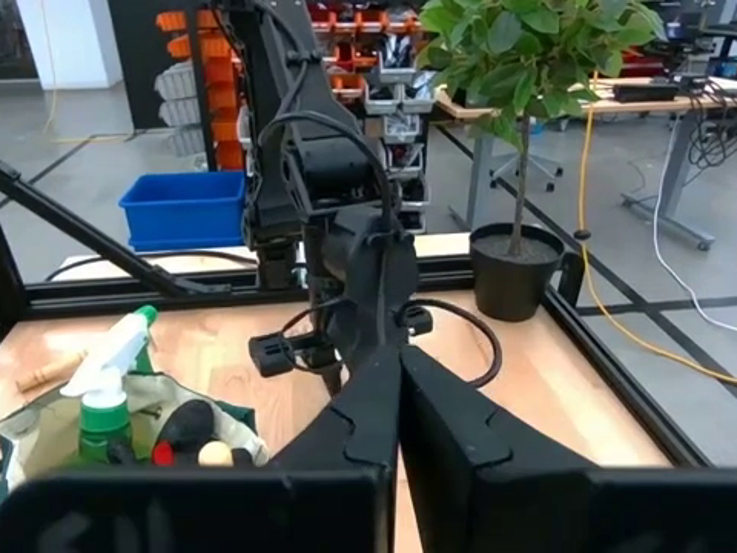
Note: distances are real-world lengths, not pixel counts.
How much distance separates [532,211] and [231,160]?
1.90 m

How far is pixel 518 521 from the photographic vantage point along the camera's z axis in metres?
0.05

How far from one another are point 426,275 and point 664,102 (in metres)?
2.27

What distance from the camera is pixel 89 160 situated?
12.818ft

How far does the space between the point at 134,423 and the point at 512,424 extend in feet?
1.11

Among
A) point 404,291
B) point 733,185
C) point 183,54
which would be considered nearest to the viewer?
point 404,291

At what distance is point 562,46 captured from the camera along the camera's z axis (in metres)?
0.48

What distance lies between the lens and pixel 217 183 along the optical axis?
2498 millimetres

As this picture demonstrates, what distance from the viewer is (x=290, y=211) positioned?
62.5 cm

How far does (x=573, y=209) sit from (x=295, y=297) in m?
2.93

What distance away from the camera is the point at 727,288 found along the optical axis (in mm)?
2424

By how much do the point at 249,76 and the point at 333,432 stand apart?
1.769ft

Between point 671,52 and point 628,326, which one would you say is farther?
point 671,52

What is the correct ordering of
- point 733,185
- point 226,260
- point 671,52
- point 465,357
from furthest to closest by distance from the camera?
point 733,185 > point 671,52 > point 226,260 > point 465,357

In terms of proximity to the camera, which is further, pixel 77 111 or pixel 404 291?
pixel 77 111

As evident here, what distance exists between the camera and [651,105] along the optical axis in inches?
93.27

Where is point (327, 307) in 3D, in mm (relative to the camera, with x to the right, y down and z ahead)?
(-36, 27, 430)

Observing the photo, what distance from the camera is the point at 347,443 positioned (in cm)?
6.3

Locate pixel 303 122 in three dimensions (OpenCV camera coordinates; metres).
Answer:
(-0.057, -0.134, 0.430)

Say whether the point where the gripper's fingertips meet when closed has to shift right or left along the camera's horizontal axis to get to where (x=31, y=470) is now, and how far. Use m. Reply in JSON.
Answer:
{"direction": "left", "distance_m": 0.218}

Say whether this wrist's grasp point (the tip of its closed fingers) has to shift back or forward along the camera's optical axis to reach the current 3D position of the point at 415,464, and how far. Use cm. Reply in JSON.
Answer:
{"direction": "back", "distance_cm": 2.4}

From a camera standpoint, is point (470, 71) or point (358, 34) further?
point (358, 34)

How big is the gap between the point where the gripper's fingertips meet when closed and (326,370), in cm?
37.2

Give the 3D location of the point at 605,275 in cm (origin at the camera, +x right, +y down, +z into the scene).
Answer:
(118.4, -0.3, 253.5)

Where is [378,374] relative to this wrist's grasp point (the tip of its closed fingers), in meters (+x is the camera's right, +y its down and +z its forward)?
(-0.004, -0.003, -0.022)

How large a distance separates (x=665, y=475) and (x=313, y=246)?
0.41 meters

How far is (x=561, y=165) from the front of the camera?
12.426 feet
